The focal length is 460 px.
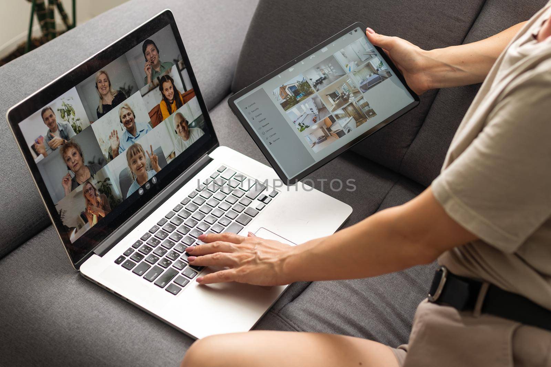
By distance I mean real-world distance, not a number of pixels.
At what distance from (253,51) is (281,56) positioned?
0.09m

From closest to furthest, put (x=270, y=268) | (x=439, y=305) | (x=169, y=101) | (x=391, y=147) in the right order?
(x=439, y=305), (x=270, y=268), (x=169, y=101), (x=391, y=147)

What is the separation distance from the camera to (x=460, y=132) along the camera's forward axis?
62 centimetres

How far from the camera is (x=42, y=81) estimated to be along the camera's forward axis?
1.09 m

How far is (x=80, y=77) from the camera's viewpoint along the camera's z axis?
805 mm

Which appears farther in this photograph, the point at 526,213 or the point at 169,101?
the point at 169,101

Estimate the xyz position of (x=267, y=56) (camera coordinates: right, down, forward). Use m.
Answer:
(-0.02, -0.35, 1.27)

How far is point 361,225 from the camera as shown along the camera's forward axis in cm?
67

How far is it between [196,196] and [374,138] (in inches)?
18.8

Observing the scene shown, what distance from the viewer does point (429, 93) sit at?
1.11 m

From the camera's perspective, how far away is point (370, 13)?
1.14m

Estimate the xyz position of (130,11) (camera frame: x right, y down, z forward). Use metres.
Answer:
(-0.42, -0.50, 1.34)

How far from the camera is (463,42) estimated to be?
109cm

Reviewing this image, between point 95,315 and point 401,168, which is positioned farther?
point 401,168

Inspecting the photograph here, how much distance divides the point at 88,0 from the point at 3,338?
2.20 metres

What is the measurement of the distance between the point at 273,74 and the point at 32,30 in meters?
1.57

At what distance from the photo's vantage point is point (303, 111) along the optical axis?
3.33 ft

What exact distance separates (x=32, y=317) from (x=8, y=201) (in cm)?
25

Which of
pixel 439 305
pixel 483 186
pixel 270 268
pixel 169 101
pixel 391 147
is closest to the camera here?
pixel 483 186

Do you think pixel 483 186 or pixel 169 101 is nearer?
pixel 483 186

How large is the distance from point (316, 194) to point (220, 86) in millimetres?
507

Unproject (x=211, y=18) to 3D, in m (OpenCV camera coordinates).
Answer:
(-0.19, -0.50, 1.41)

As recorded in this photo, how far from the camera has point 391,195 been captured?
1.14m
